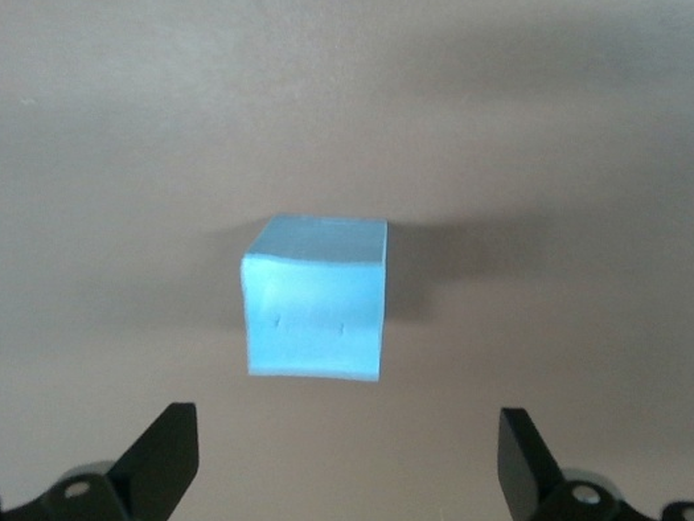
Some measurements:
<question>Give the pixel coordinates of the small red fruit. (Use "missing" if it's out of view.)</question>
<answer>missing</answer>
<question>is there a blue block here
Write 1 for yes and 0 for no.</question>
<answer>1</answer>
